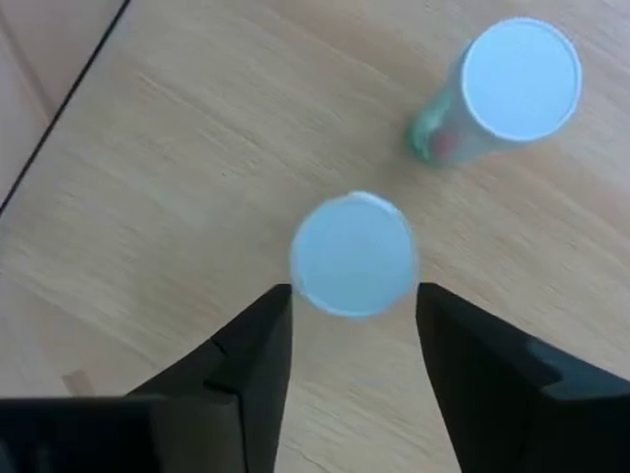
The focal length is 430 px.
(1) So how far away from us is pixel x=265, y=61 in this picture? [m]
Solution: Estimated at 0.147m.
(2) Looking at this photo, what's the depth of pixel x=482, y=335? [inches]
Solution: Close to 3.0in.
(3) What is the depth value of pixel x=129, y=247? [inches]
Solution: Looks like 6.0in.
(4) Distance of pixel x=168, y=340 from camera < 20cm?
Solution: Yes
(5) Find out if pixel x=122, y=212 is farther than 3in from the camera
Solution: Yes
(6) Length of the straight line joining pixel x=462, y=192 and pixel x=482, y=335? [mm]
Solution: About 84mm.
